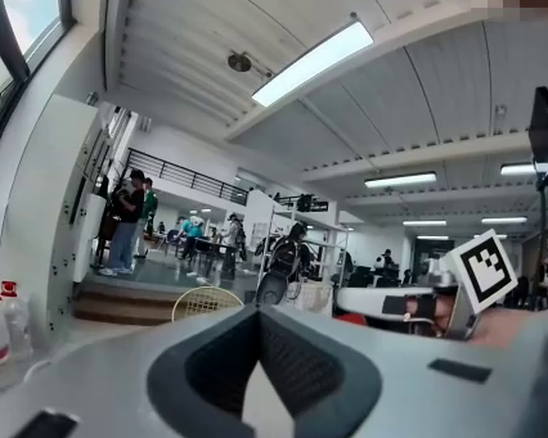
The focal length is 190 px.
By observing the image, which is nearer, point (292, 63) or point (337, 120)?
point (292, 63)

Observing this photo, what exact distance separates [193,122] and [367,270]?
3.834 meters

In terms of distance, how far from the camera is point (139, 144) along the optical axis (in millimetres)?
5156

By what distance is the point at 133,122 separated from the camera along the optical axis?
16.248 feet

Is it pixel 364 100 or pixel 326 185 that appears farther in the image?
pixel 326 185

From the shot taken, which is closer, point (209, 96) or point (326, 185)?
point (209, 96)

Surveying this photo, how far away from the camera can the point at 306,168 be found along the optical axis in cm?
396.2

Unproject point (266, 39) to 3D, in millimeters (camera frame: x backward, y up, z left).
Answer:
(-1336, 1590, 35)

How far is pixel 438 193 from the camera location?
370.3 cm

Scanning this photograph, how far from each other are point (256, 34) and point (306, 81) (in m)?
0.622

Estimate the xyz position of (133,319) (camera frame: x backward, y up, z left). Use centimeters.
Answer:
(-163.7, -108.2, 146.4)

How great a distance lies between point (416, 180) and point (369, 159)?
2.683 ft

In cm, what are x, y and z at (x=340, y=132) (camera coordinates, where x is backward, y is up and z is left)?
(-252.4, 119.6, -93.8)

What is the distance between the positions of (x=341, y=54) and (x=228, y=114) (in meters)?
1.908

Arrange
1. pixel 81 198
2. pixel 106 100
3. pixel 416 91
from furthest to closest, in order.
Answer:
pixel 106 100, pixel 416 91, pixel 81 198

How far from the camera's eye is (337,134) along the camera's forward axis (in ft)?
8.638

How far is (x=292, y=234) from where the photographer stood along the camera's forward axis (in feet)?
7.336

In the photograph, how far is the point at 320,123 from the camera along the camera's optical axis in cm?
247.3

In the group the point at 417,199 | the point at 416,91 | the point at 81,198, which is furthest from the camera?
the point at 417,199

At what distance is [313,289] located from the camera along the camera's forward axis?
2359 mm

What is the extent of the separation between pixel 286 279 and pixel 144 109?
291.0cm

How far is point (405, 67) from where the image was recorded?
4.371 ft

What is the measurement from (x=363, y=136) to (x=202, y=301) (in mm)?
3289
